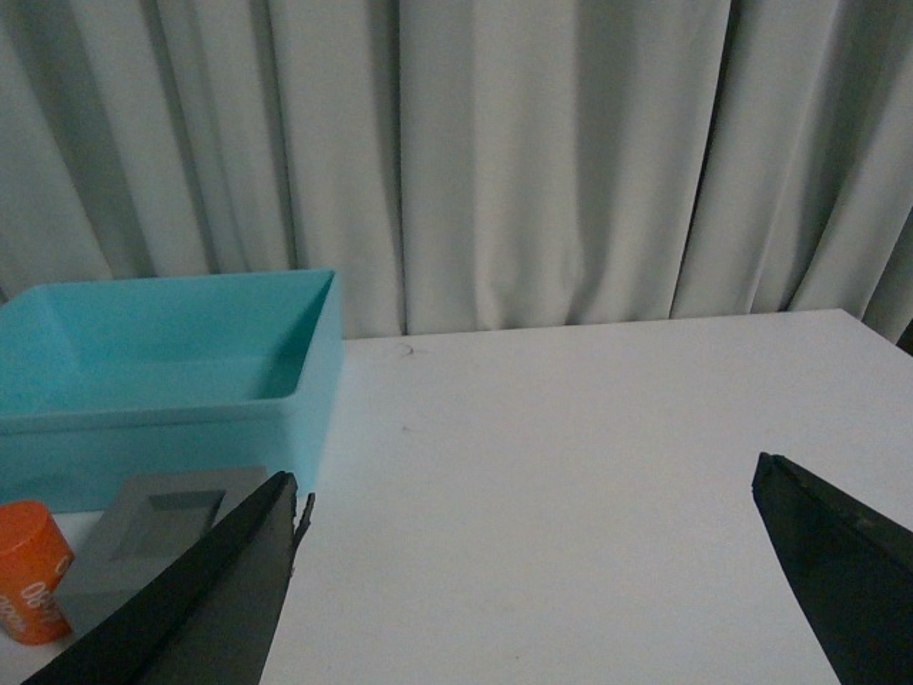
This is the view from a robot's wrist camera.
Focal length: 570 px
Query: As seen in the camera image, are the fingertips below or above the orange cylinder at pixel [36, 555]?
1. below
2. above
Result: 2
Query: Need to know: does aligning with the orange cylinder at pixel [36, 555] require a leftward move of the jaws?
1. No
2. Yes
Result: 2
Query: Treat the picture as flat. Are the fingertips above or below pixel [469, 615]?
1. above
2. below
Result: 1
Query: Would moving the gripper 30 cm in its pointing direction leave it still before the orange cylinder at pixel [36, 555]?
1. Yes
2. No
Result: 2
